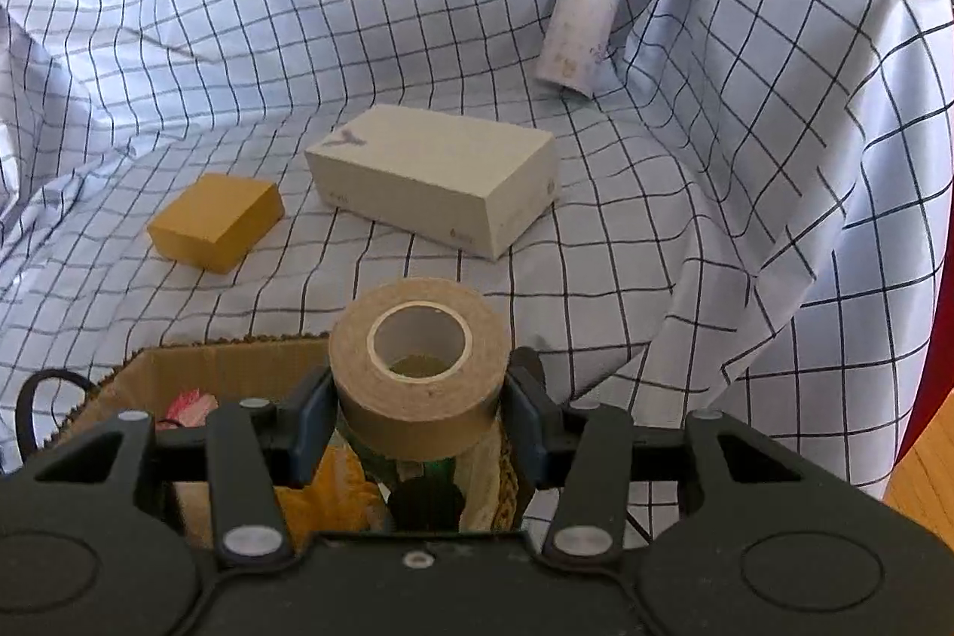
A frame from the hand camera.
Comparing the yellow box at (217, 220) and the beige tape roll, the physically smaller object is the beige tape roll.
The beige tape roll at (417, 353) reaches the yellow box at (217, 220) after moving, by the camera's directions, 16.1 cm to the left, 4.6 cm up and 27.9 cm forward.
